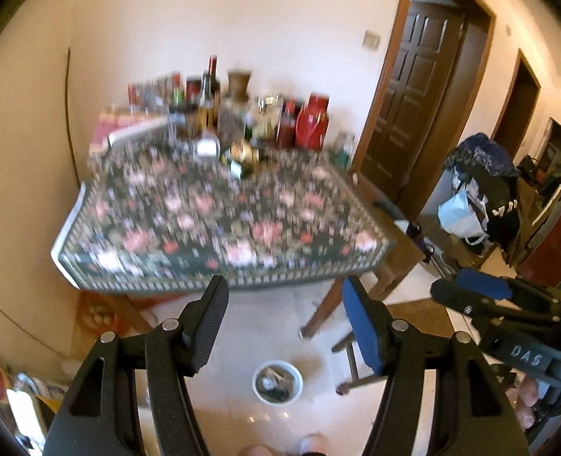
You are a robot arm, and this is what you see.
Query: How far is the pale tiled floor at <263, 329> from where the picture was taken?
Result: 0.997 metres
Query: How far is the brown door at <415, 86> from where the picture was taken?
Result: 1.362 metres
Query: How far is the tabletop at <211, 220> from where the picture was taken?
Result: 0.441 metres
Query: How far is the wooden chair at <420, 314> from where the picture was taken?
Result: 0.648 metres
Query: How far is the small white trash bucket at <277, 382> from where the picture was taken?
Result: 0.706 metres
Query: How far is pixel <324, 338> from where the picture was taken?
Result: 1.003 metres
